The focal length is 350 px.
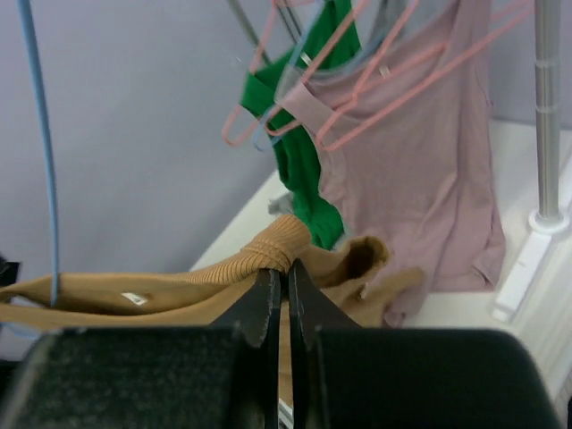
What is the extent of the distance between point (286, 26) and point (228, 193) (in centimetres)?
45.8

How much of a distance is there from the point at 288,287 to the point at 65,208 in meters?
0.75

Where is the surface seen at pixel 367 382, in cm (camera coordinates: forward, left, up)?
(3.1, -0.7, -1.4)

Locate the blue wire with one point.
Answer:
(47, 152)

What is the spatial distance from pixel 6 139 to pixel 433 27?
715 mm

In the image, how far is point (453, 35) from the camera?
1.495ft

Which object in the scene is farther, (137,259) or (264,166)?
(264,166)

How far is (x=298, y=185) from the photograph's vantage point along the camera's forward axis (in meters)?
0.67

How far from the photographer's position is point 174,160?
82.7 cm

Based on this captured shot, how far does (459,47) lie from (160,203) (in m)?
0.69

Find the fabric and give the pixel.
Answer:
(135, 290)

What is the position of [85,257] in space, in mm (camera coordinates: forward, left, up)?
(769, 453, -87)

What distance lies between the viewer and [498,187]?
25.48 inches

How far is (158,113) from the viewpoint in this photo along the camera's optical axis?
2.506ft

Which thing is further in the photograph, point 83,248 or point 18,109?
point 83,248

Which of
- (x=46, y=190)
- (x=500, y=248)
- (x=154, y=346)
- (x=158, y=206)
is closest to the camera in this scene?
(x=154, y=346)

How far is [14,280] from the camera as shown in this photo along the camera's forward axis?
326 mm

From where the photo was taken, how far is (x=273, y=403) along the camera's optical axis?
6.2 cm

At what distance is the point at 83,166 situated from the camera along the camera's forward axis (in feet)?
2.31
